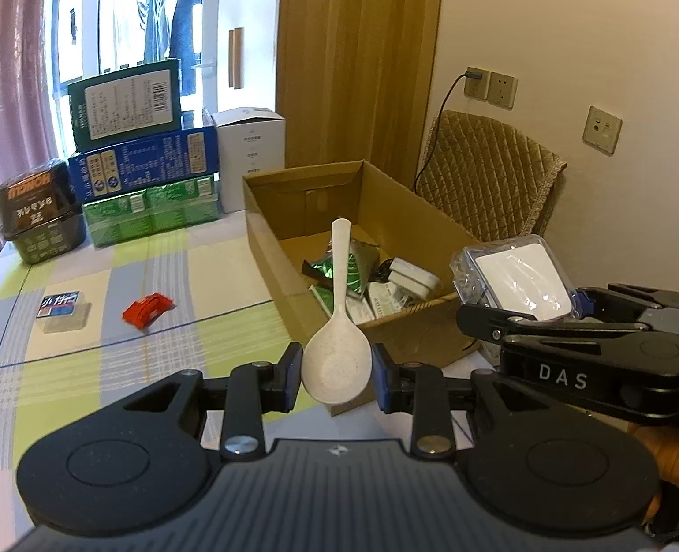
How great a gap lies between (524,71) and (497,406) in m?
0.843

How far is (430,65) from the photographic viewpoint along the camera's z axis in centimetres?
81.9

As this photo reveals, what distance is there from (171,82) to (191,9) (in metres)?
1.845

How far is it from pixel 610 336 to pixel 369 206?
1.565 ft

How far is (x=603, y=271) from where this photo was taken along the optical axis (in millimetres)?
574

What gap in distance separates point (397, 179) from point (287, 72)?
513 mm

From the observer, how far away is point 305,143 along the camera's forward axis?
796mm

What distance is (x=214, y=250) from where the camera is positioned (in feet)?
1.704

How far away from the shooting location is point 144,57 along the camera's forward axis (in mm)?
1301

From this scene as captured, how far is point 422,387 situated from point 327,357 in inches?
2.83

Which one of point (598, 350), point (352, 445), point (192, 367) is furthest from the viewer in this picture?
point (192, 367)

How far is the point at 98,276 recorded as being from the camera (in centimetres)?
44.2

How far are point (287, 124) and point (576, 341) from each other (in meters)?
0.787

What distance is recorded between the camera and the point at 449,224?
386 mm

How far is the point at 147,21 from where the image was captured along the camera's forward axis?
46.50 inches

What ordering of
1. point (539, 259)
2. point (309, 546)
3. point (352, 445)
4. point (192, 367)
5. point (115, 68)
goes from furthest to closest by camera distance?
point (115, 68), point (192, 367), point (539, 259), point (352, 445), point (309, 546)

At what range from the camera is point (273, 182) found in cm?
47.7

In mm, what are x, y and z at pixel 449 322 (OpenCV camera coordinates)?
(104, 44, 298)

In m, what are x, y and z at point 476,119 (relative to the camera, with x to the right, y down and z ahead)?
(0.356, -0.403, 0.728)

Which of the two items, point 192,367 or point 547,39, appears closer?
point 192,367

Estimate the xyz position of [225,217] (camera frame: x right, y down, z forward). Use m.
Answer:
(-0.221, -0.112, 0.603)

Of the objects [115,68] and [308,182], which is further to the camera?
[115,68]

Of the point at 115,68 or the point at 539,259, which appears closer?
the point at 539,259
